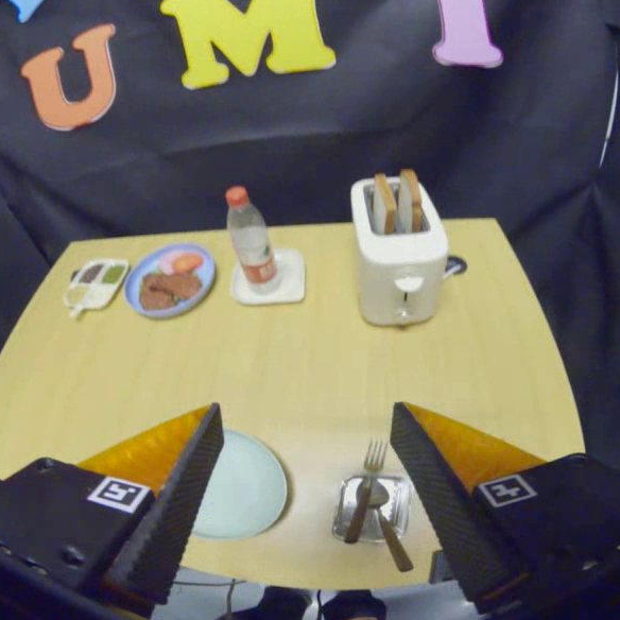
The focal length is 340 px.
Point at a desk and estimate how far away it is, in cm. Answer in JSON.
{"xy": [299, 363], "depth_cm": 48.7}
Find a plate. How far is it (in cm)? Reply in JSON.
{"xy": [248, 484], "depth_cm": 33.9}
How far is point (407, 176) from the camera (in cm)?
45.8
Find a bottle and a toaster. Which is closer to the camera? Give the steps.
Bottle: at (252, 241), depth ≈ 51.4 cm
Toaster: at (400, 262), depth ≈ 41.1 cm
Comparison: 41.1 < 51.4
Closer to the camera: toaster
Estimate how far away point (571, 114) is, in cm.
51.7
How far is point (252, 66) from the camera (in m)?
0.587
